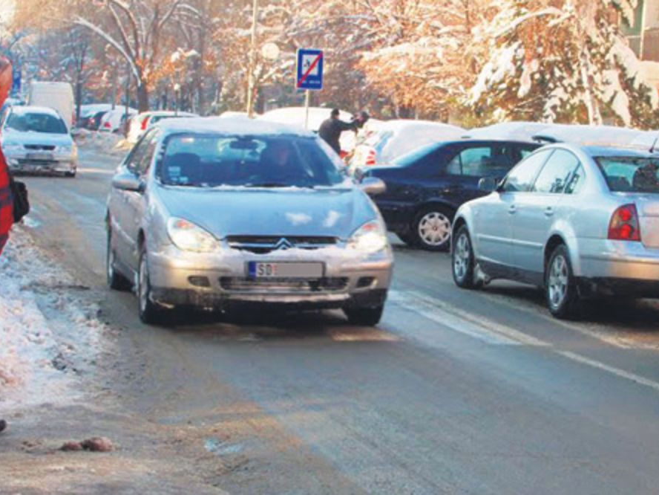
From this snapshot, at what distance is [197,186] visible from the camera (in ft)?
36.1

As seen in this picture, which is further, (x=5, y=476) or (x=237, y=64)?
(x=237, y=64)

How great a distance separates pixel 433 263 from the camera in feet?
55.7

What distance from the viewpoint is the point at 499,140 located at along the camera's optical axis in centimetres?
1918

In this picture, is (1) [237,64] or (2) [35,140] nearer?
(2) [35,140]

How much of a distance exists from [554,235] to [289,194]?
8.98 ft

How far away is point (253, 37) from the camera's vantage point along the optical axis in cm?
4608

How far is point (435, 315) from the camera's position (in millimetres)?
11841

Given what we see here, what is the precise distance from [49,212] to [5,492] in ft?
55.9

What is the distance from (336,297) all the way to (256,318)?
44.0 inches

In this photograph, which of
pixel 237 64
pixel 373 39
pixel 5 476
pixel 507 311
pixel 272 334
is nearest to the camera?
pixel 5 476

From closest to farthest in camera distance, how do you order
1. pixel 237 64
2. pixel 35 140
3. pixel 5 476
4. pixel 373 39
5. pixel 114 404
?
1. pixel 5 476
2. pixel 114 404
3. pixel 35 140
4. pixel 373 39
5. pixel 237 64

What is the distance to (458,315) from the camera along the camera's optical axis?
12.0 metres

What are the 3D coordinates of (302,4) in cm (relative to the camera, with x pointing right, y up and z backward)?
(-113, 1012, -5646)

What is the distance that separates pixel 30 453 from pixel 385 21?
146ft

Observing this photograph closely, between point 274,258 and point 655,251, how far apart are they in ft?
10.9

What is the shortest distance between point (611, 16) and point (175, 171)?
28303mm

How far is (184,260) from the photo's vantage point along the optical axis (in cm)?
1013

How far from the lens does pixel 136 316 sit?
36.5 ft

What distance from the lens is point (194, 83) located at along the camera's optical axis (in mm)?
75214

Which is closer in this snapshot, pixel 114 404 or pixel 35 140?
pixel 114 404

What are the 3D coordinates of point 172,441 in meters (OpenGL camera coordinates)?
(-0.79, -0.97, -6.79)

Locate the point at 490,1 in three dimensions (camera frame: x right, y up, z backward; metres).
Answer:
(4.78, 7.29, -40.21)
